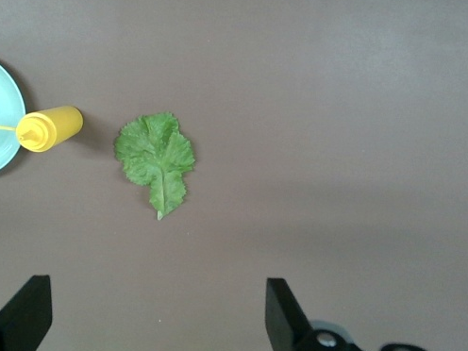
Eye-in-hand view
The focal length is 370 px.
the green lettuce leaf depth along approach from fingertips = 16.2 in
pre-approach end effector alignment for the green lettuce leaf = 1.3 in left, then 0.4 in up
